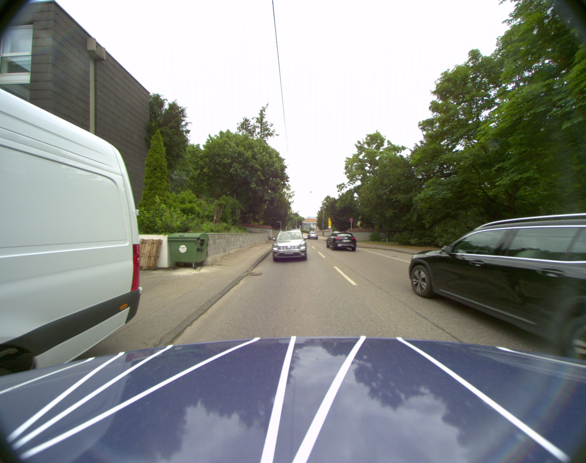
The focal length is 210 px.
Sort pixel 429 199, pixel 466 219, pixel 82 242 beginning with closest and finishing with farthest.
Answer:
pixel 82 242
pixel 429 199
pixel 466 219

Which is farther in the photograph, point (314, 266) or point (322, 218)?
point (322, 218)

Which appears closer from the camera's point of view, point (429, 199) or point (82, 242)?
point (82, 242)

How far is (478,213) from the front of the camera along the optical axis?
16756mm

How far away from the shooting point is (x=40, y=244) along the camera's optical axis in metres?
1.65

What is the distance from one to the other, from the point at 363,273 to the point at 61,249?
763cm

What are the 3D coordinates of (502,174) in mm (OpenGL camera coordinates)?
(11315, 3229, -11193)

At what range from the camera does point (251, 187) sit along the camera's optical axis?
25.8 m

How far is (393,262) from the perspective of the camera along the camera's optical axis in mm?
10903

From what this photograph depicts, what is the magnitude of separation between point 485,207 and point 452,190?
6169mm

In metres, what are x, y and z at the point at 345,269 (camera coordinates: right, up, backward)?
(2.12, -1.47, -8.49)

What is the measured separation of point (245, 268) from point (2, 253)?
8010 millimetres

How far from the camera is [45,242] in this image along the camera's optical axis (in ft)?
5.52

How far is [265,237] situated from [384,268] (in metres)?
20.0

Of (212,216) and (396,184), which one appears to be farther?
(396,184)

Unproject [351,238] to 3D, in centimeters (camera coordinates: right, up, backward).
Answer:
(396, -33, -1429)

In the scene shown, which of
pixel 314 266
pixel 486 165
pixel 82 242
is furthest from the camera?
pixel 486 165

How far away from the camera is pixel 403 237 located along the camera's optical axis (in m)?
21.4

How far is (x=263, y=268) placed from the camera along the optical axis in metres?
9.81

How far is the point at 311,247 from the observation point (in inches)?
768

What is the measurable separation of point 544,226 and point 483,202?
666cm

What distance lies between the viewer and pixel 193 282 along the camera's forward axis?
663cm

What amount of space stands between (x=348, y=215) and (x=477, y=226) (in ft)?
62.1
